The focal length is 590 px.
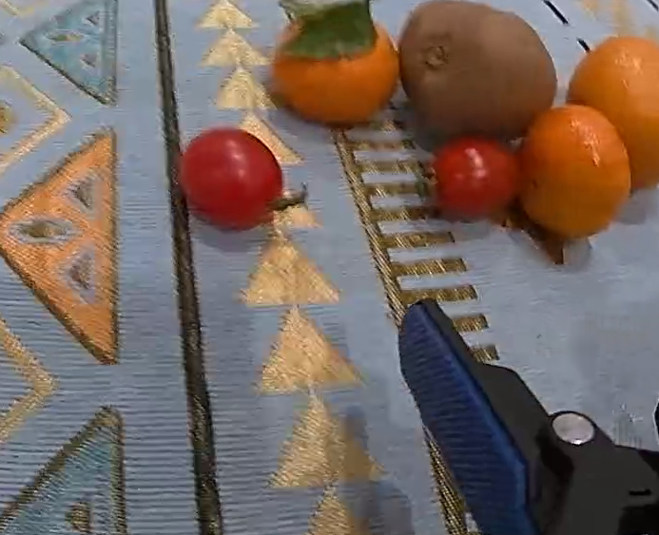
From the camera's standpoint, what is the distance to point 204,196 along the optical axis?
0.163 meters

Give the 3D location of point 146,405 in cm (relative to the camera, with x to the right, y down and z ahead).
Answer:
(-4.4, 3.6, 14.2)

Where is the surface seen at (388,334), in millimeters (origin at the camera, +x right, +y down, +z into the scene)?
(17, 20, 170)

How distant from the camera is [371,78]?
194mm

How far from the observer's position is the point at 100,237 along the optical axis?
166 mm

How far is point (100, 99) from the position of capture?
19.7 centimetres

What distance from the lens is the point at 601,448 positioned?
0.263 feet

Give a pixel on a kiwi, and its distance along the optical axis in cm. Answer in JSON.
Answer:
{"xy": [476, 80], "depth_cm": 18.4}

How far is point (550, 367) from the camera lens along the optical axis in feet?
0.575

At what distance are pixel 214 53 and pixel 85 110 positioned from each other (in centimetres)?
6.1

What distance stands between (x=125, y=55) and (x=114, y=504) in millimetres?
171

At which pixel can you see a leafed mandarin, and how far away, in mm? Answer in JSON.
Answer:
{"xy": [333, 72], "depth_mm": 190}

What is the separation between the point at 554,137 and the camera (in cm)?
17.9

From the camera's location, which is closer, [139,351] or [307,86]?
[139,351]

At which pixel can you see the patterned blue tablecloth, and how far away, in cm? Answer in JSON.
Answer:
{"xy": [34, 209], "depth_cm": 16.5}

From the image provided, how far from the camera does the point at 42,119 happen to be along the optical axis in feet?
0.610

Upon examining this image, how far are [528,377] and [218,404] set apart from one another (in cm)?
9.2

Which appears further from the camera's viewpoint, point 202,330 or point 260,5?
point 260,5

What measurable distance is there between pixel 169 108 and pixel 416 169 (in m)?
0.093

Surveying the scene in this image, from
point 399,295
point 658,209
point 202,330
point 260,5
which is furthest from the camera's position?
point 260,5
